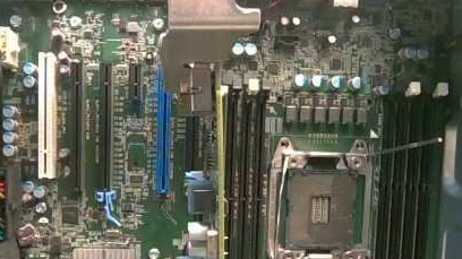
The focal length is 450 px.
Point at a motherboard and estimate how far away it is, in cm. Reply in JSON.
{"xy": [332, 86], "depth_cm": 31.9}
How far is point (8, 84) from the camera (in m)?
0.315
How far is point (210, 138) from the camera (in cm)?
32.1
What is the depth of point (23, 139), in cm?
31.8
